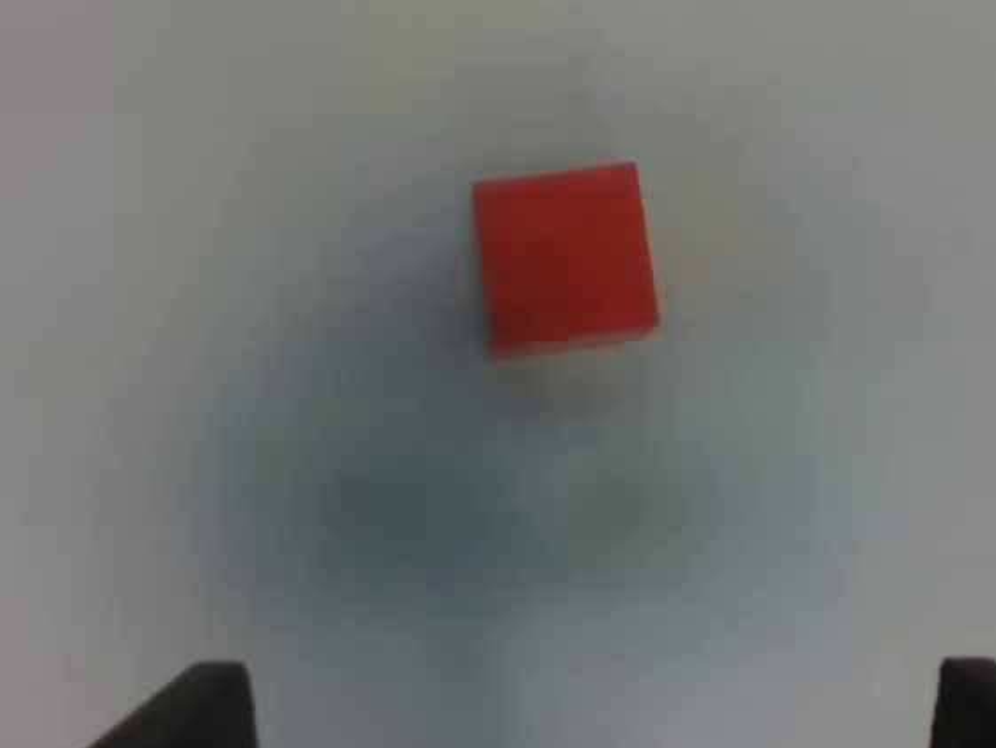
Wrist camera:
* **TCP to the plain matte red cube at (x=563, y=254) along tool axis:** 15.7 centimetres.
